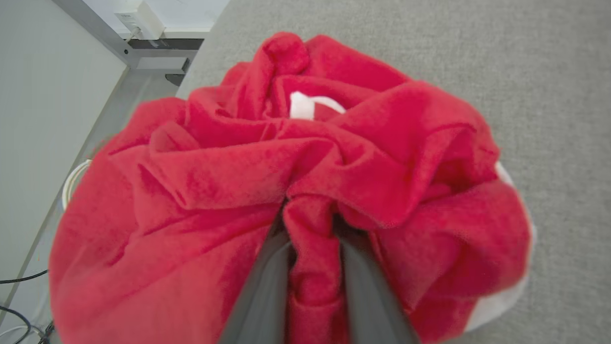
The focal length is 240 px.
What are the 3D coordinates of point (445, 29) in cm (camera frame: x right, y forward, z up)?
(8.4, 14.0, 8.6)

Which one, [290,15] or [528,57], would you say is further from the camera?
[290,15]

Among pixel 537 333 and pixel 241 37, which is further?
pixel 241 37

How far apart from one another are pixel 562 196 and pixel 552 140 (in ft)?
0.083

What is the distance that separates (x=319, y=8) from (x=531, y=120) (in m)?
0.162

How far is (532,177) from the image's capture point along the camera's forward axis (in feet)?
0.314

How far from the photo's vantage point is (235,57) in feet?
0.634

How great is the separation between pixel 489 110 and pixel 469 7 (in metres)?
0.082

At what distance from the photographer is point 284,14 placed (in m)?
0.200

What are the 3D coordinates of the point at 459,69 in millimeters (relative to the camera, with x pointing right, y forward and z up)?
(82, 125, 54)

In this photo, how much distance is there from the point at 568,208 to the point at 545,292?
3.4cm

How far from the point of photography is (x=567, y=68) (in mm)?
109

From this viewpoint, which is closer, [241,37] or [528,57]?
[528,57]

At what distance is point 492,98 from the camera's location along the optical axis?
11.4 cm

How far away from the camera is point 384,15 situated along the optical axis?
0.160m

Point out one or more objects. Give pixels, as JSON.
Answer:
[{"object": "red garment", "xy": [230, 189]}]

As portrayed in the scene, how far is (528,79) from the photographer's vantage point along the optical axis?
11.2cm

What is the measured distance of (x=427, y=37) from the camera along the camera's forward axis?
0.141 metres
